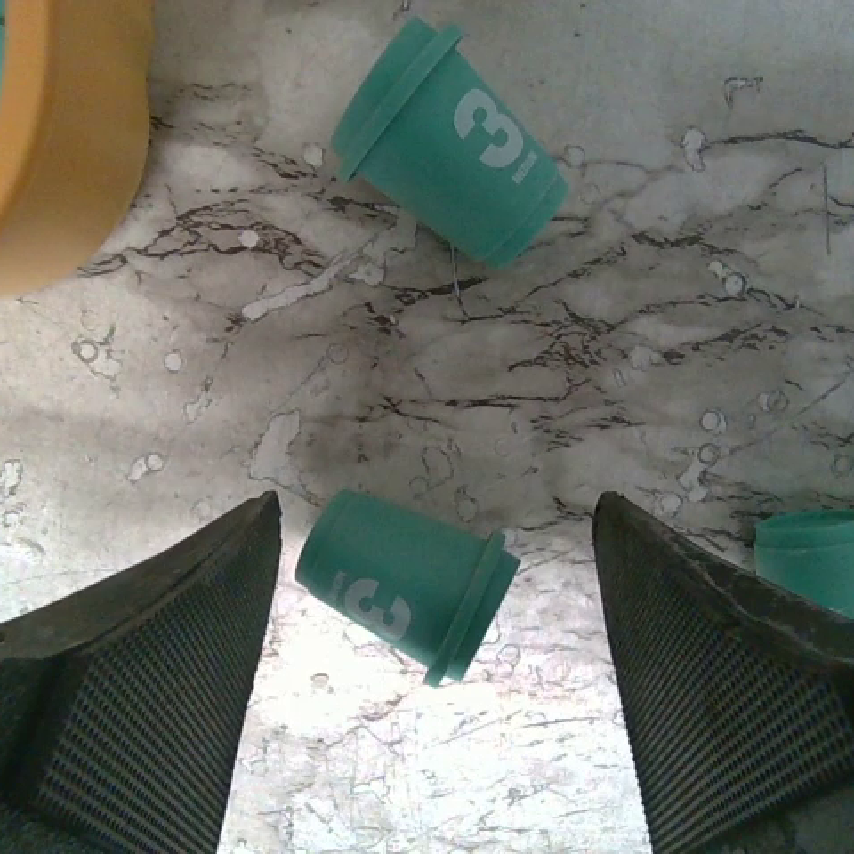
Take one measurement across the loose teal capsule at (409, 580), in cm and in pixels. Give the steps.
Actual size ≈ 4.2 cm
Endpoints: (311, 530), (490, 622)
Apparent size = √((490 − 311)² + (622 − 530)²) = 201 px
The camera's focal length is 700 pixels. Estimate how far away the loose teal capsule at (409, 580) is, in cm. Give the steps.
Depth = focal length × actual size ÷ apparent size = 700 × 4.2 ÷ 201 = 14.6 cm
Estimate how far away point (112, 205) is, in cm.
14.2
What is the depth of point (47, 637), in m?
0.077
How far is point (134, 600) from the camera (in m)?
0.089
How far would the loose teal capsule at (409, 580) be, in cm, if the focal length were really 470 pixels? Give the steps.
Depth = focal length × actual size ÷ apparent size = 470 × 4.2 ÷ 201 = 9.8 cm
